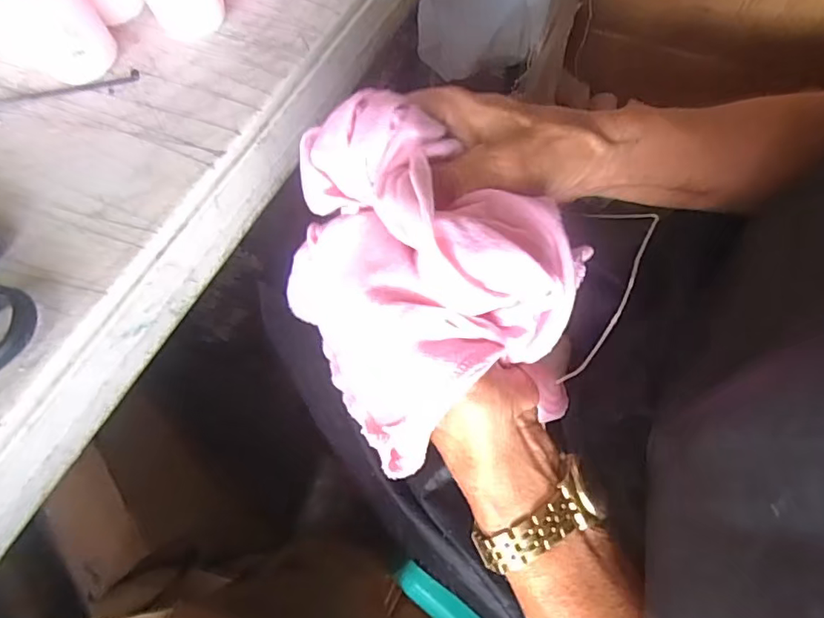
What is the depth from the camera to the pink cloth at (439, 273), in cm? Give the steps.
Edge pixels: (398, 93), (398, 479)
Real size across the view ~ 15.1 cm
Apparent size = 479 - 93 = 386 px
Focal length ~ 550 px
Distance from the camera = focal length * real size / apparent size = 550 * 15.1 / 386 = 21.5 cm
